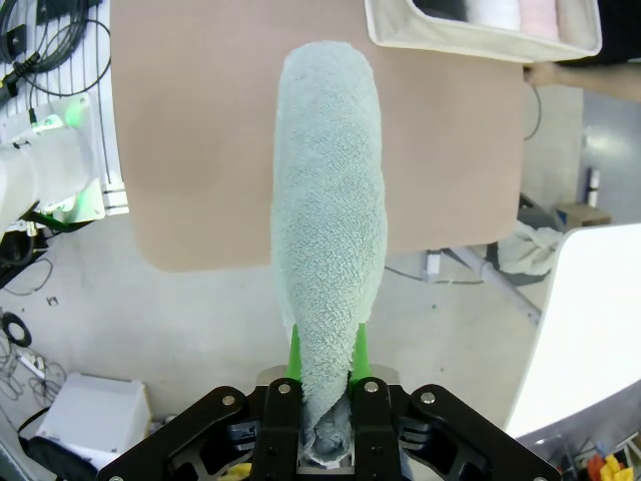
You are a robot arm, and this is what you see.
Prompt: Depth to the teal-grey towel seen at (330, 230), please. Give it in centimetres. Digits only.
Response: 13.9

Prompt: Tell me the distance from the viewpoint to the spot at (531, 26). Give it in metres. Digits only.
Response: 0.361

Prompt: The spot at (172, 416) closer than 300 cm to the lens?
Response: Yes.

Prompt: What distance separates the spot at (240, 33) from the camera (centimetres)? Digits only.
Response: 40.2

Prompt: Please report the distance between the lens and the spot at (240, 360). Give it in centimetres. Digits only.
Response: 166.0

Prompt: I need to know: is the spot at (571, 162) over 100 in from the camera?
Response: No.

